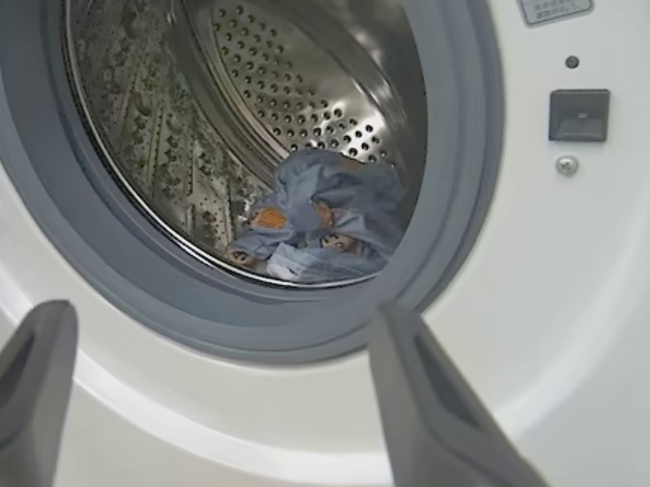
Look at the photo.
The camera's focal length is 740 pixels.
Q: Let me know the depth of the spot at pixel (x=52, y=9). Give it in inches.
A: 19.2 inches
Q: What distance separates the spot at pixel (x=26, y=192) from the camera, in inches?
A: 19.3 inches
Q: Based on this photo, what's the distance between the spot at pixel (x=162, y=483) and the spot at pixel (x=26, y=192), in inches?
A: 9.6 inches
